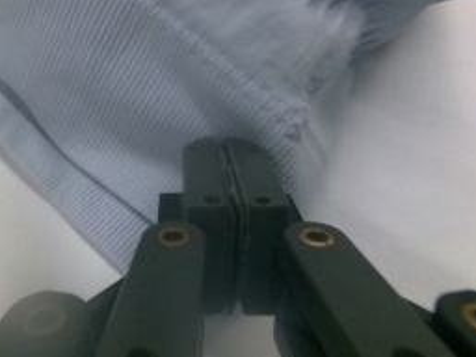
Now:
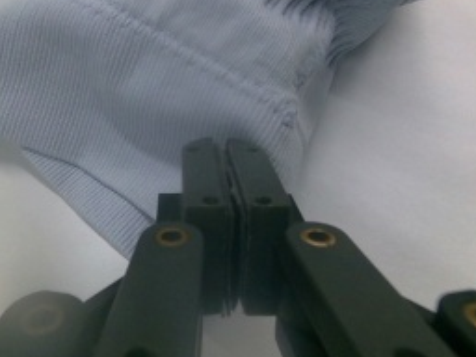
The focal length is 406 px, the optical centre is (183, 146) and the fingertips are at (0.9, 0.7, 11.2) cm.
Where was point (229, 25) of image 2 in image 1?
[244, 13]
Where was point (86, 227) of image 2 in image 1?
[82, 239]
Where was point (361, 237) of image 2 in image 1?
[373, 246]
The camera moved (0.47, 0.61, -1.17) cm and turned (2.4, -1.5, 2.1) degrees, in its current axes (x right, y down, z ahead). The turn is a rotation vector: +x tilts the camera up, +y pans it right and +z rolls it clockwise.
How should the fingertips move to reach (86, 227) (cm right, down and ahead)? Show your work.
In image 1: (82, 239)
Lens distortion: small
With the camera's turn undone = (82, 239) rotated by (-2.4, 1.5, -2.1) degrees = (96, 260)
Disparity in y = 260 - 227 = 33 px
Pixels from centre = 260 - 146 = 114 px
Depth = (focal length * move down - pixels from centre * move ahead) / disparity = (406 * 0.61 - 114 * (-1.17)) / 33 = (247.66 - (-133.38)) / 33 = 381.04 / 33 = 11.5 cm
Right of the camera = (x - centre x) * depth / focal length = (86 - 183) * 11.5 / 406 = -2.7 cm
Down from the camera = (y - centre y) * depth / focal length = (227 - 146) * 11.5 / 406 = 2.3 cm
From the fingertips = (right, down, depth) - fingertips = (-2.7, 2.3, 11.5) - (0.9, 0.7, 11.2) = (-3.6, 1.6, 0.3) cm
Between the fingers? maybe
